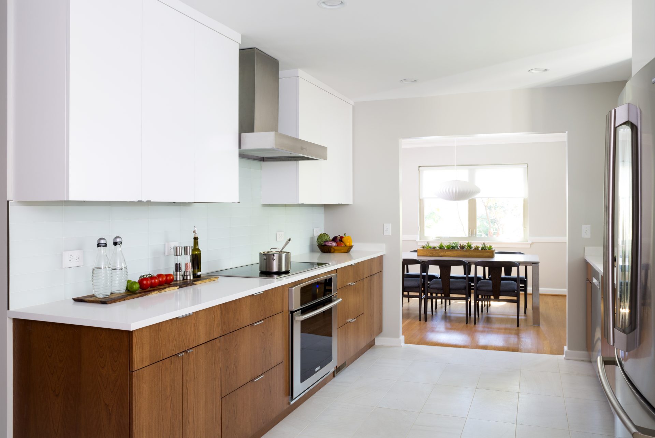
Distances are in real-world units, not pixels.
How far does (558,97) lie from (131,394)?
13.4 feet

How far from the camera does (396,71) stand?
3871mm

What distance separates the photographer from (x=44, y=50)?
1954 mm

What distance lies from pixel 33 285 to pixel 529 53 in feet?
10.8

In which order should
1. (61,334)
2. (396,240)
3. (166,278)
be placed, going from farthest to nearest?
(396,240) → (166,278) → (61,334)

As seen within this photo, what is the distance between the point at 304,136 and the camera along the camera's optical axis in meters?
3.85

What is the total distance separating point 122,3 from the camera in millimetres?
2141

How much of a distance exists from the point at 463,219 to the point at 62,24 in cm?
719

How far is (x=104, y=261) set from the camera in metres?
2.29

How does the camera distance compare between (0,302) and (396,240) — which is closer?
(0,302)

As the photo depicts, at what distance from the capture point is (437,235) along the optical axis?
27.5 ft

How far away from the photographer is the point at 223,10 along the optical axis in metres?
2.66

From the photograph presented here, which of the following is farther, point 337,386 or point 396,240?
point 396,240

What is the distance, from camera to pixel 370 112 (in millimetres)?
4859

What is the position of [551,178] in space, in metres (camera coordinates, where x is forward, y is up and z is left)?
(7.65, 0.63, -3.44)

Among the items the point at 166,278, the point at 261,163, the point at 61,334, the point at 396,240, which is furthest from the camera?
the point at 396,240

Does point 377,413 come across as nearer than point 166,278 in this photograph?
No

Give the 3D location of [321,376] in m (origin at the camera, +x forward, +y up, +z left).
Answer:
(3.41, -1.08, 0.04)

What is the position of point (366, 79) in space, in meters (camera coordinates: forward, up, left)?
(4.11, 1.16, -0.32)

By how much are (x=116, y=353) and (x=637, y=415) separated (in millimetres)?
1648

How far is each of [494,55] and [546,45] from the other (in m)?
0.34

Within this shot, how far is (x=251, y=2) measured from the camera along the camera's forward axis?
259 centimetres

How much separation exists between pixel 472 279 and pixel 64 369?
5.17 metres
